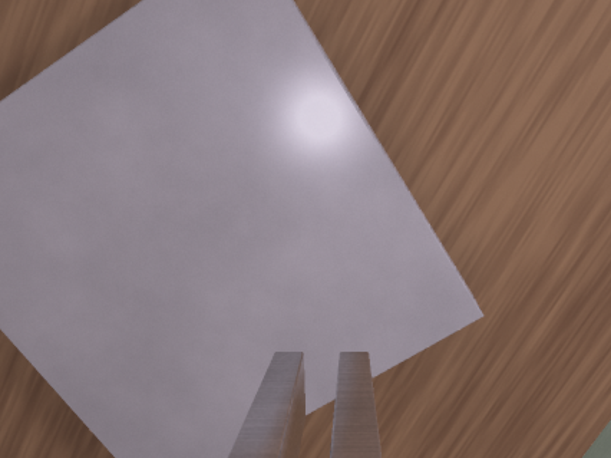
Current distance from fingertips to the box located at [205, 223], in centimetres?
Approx. 14 centimetres.

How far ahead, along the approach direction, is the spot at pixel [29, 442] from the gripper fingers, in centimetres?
Approx. 16 centimetres.

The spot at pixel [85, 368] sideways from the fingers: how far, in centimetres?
13 centimetres left.

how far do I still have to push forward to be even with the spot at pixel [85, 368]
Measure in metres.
Approx. 0.13 metres.

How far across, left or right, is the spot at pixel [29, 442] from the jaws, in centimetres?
18 centimetres left.

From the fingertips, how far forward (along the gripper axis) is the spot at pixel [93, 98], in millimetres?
Approx. 121 millimetres.

